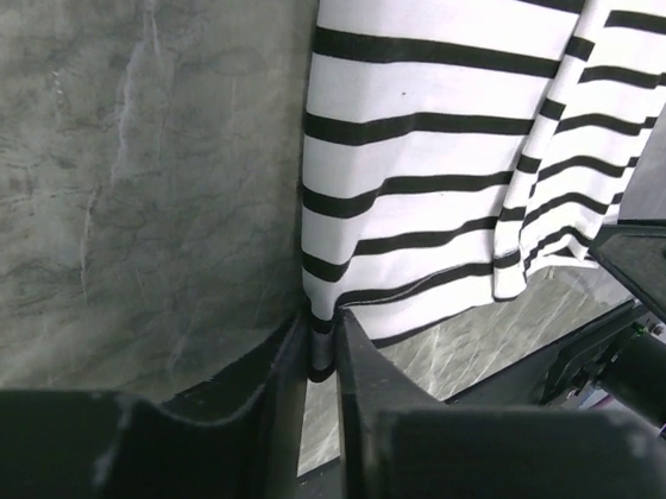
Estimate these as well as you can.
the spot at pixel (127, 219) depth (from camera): 10.2 centimeters
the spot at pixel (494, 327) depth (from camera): 24.8 centimeters
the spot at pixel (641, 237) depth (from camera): 21.4 centimeters
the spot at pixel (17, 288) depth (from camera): 9.6 centimeters
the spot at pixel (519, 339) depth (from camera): 27.9 centimeters
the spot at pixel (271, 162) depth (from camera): 11.6 centimeters
